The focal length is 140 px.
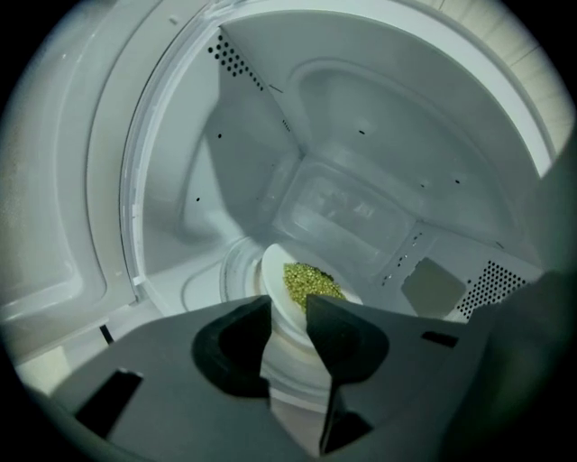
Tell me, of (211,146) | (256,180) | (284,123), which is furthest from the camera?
(256,180)

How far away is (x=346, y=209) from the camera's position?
0.253 meters

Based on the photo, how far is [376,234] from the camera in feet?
0.816

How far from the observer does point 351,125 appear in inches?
4.44

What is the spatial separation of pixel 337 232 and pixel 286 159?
171 millimetres

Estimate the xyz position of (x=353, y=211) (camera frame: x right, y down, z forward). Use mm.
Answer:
(125, -32, 250)

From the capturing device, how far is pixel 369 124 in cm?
9.9

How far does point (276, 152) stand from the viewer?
0.553ft

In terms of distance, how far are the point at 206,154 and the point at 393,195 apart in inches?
10.60

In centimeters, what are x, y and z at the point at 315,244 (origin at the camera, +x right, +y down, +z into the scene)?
(5.4, 3.6, 28.6)

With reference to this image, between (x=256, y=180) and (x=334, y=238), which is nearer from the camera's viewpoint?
(x=256, y=180)

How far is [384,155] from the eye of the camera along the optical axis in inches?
5.11

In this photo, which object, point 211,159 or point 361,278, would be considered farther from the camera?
point 361,278

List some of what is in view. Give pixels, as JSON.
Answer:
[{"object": "food", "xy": [311, 281]}]

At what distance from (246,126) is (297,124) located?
6.7cm

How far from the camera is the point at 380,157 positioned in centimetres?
13.9

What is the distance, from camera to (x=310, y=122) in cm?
12.7

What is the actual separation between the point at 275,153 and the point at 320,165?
0.344ft
